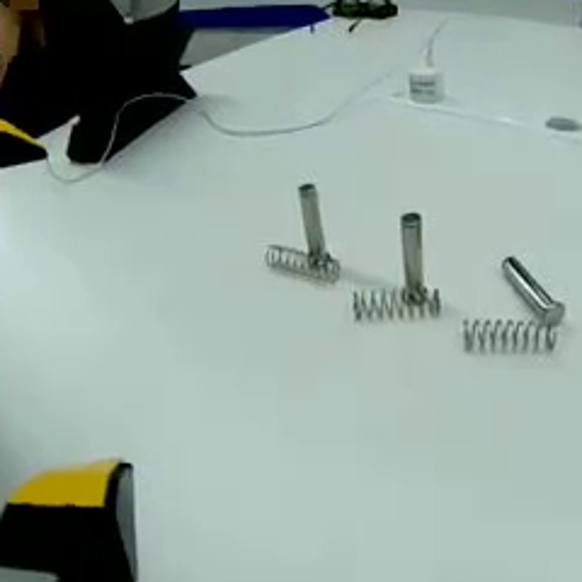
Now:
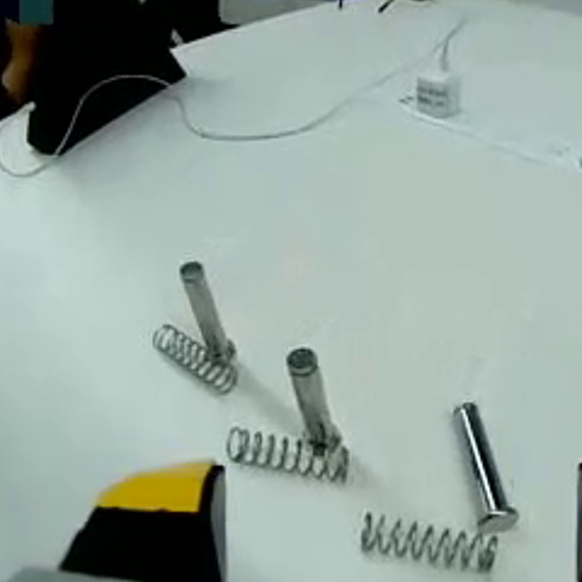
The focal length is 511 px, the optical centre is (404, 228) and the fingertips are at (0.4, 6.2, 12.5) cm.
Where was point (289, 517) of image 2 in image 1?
[407, 341]
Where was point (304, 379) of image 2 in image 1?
[411, 233]
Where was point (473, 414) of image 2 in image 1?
[515, 263]
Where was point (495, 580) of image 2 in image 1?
[557, 359]
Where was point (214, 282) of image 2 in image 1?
[320, 200]
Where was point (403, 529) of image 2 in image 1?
[491, 325]
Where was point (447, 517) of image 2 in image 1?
[518, 317]
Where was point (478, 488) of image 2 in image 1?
[533, 302]
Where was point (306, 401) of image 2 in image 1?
[409, 260]
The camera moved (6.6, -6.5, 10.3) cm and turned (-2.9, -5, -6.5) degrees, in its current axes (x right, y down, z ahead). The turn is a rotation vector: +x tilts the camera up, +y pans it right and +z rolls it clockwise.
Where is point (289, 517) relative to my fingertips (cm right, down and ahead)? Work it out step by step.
Match in image 1: (407, 341)
Lens distortion: too large to triangulate
Depth ≈ 17.8 cm
Right of the camera ≈ -4.6 cm
Down from the camera ≈ 11.6 cm
From the fingertips = (right, down, depth) − fingertips = (-4.6, 11.6, 17.8) − (0.4, 6.2, 12.5) = (-5.0, 5.4, 5.3) cm
Between the fingers? no
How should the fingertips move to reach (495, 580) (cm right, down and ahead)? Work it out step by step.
Match in image 1: (557, 359)
Lens distortion: too large to triangulate
Depth ≈ 15.6 cm
Right of the camera ≈ 3.4 cm
Down from the camera ≈ 13.2 cm
From the fingertips = (right, down, depth) − fingertips = (3.4, 13.2, 15.6) − (0.4, 6.2, 12.5) = (3.0, 7.0, 3.1) cm
Between the fingers? no
